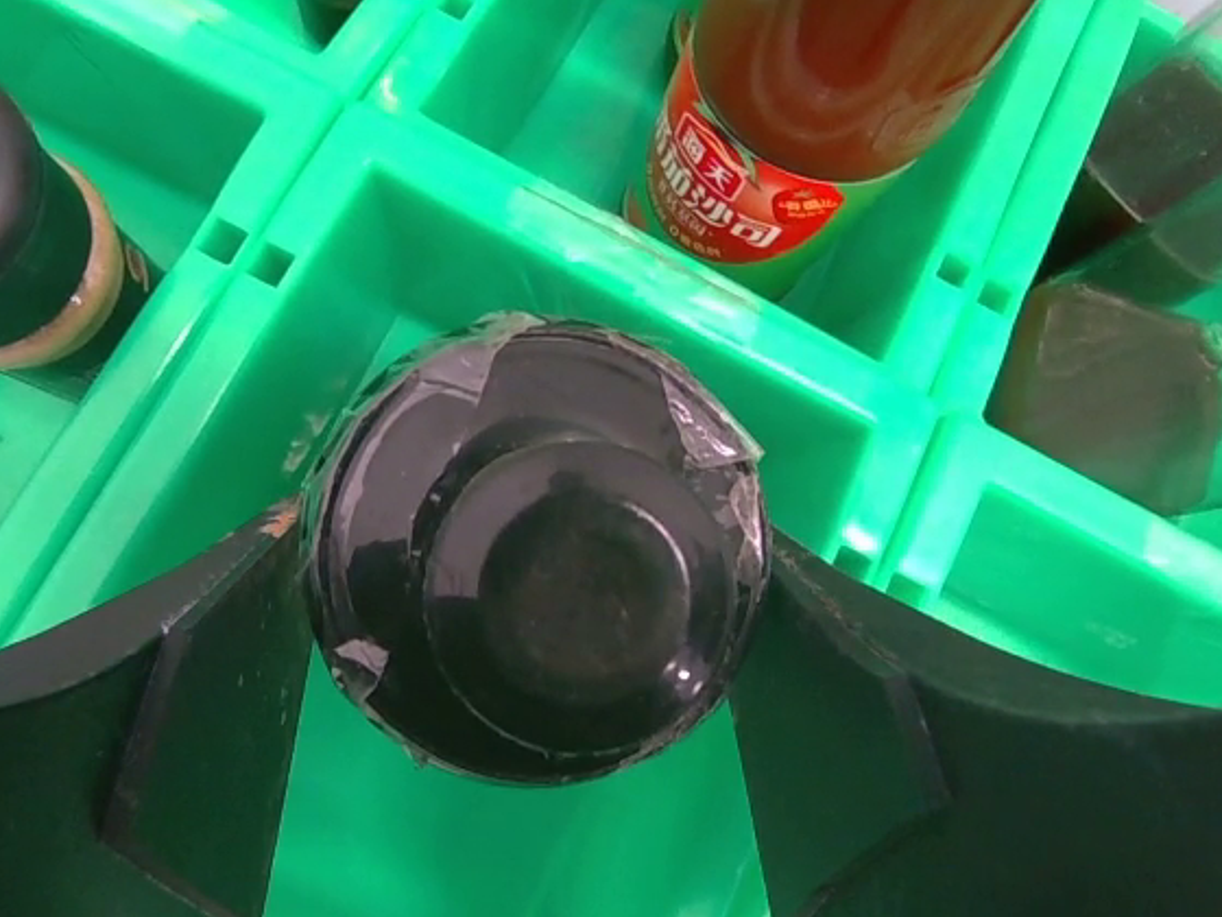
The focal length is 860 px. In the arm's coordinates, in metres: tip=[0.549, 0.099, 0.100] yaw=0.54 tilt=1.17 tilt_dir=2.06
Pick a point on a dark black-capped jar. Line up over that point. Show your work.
Dark black-capped jar: at (537, 610)
Going straight down, the gripper lands at: (516, 521)
Error right in the picture ≈ -0.003 m
Error up in the picture ≈ -0.019 m
Picture right, in the arm's axes = (cos(yaw), sin(yaw)) = (cos(0.54), sin(0.54)) = (0.858, 0.514)
Picture up, in the arm's axes = (-sin(yaw), cos(yaw)) = (-0.514, 0.858)
Move = error right * picture right + error up * picture up = -0.003 * (0.858, 0.514) + (-0.019) * (-0.514, 0.858) = (0.007, -0.018) m
Target = tip + move = (0.549, 0.099) + (0.007, -0.018) = (0.556, 0.081) m
Distance to move = sqrt(0.007^2 + (-0.018)^2) = 0.019 m
Lined up before the move (within 0.02 m)? 0.019 < 0.02, so yes
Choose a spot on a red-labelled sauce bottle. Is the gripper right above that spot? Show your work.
Red-labelled sauce bottle: at (825, 84)
Going straight down, the gripper lands at: (516, 521)
Error right in the picture ≈ 0.046 m
Error up in the picture ≈ 0.068 m
Picture right, in the arm's axes = (cos(yaw), sin(yaw)) = (cos(0.54), sin(0.54)) = (0.858, 0.514)
Picture up, in the arm's axes = (-sin(yaw), cos(yaw)) = (-0.514, 0.858)
Move = error right * picture right + error up * picture up = 0.046 * (0.858, 0.514) + 0.068 * (-0.514, 0.858) = (0.005, 0.082) m
Target = tip + move = (0.549, 0.099) + (0.005, 0.082) = (0.554, 0.181) m
Distance to move = sqrt(0.005^2 + 0.082^2) = 0.082 m
Lined up (within 0.02 m)? 0.082 >= 0.02, so no
